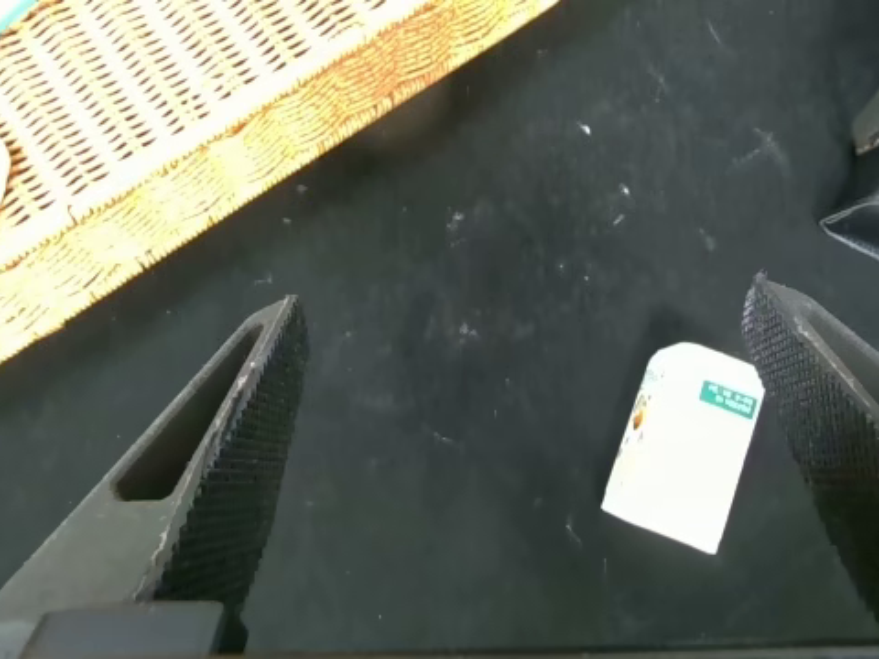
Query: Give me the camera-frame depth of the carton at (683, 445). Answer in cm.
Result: It's about 24.0 cm away.
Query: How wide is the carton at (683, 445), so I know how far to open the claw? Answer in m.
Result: 0.052 m wide.
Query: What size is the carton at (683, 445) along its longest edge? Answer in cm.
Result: Around 7.8 cm, longest side.
